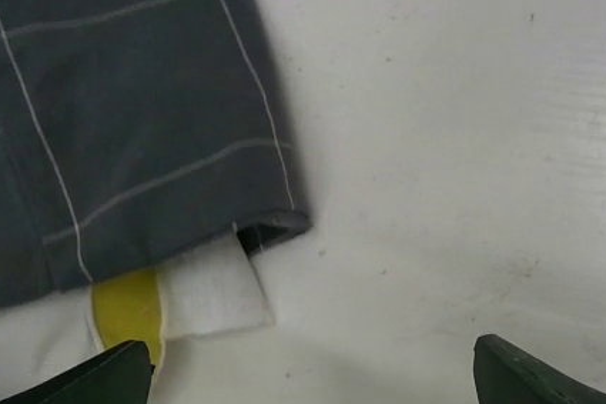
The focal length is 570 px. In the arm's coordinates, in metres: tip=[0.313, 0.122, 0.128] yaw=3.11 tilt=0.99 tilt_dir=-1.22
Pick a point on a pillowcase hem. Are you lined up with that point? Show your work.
Pillowcase hem: at (86, 102)
Where the gripper would land if lowered straight down: (441, 323)
Offset right in the image ≈ -0.152 m
Offset up in the image ≈ 0.105 m
Image right, in the arm's axes = (cos(yaw), sin(yaw)) = (cos(3.11), sin(3.11)) = (-1.000, 0.032)
Image up, in the arm's axes = (-sin(yaw), cos(yaw)) = (-0.032, -1.000)
Move = offset right · image right + offset up · image up = -0.152 · (-1.000, 0.032) + 0.105 · (-0.032, -1.000) = (0.149, -0.110) m
Target = tip + move = (0.313, 0.122) + (0.149, -0.110) = (0.462, 0.012) m
Length of the move = √(0.149² + (-0.110)²) = 0.185 m
Lined up (within 0.02 m)? 0.185 ≥ 0.02, so no
